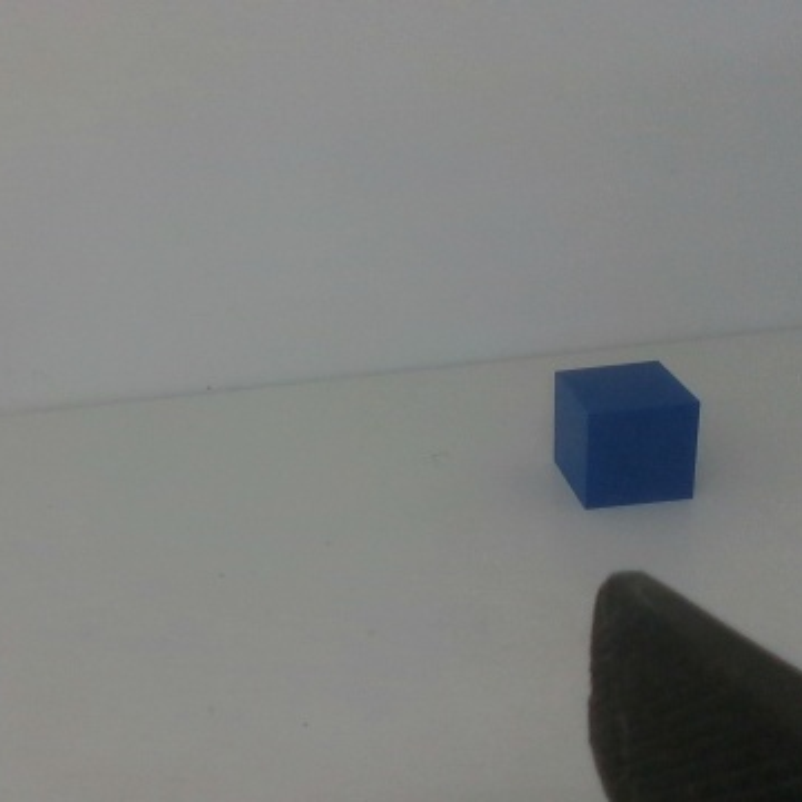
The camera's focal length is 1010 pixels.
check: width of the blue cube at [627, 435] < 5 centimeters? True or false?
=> False.
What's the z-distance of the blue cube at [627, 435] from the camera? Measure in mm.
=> 461 millimeters.
